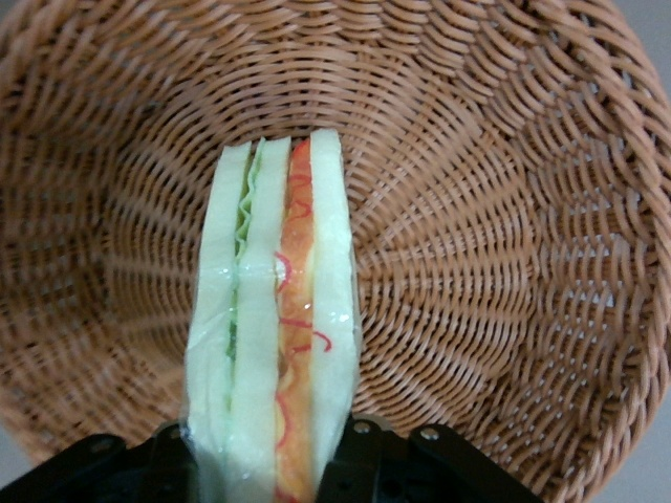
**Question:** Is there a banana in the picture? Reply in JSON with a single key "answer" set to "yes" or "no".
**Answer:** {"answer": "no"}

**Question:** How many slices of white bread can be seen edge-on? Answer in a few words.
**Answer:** Three slices

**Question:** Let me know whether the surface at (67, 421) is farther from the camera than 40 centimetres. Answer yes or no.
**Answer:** no

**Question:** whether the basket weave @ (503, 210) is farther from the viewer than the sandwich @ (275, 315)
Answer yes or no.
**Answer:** yes

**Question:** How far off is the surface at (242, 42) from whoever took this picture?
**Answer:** 17.5 centimetres

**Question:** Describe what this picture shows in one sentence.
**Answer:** A black gripper holds a wrapped sandwich made with white bread, with green and orange fillings, over a round brown wicker basket.

